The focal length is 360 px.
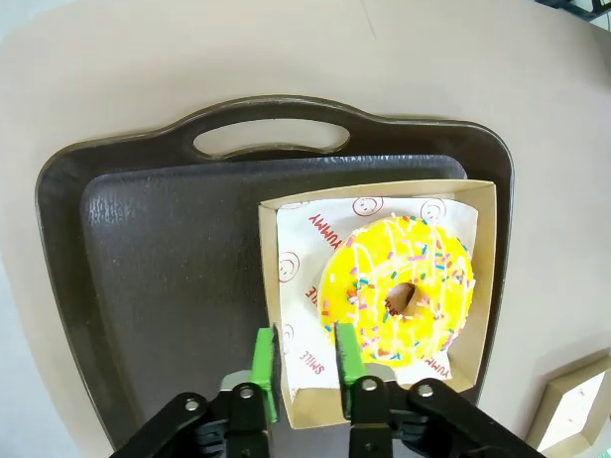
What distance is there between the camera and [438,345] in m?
0.198

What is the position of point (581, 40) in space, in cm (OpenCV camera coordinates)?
(23.2, -16.1, 20.5)

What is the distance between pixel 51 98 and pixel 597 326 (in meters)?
0.509

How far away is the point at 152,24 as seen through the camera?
181mm

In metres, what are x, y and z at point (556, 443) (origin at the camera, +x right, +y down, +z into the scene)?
(0.319, 0.269, 0.312)

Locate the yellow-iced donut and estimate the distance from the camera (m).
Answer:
[363,291], 0.182 m

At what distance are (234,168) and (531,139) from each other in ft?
0.680

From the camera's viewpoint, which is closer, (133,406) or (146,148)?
(146,148)

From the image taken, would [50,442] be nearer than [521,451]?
No

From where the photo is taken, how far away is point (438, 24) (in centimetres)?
19.7

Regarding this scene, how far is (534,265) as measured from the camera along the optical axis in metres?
0.242

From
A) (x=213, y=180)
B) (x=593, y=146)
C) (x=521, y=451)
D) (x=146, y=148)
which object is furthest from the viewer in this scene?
(x=593, y=146)

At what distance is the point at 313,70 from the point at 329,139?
0.141ft

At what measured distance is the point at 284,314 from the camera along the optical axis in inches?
8.28

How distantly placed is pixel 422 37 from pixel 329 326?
18.6cm

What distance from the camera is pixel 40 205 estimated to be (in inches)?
6.76

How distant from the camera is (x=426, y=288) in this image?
0.190 m

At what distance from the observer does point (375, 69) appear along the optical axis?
0.201 metres
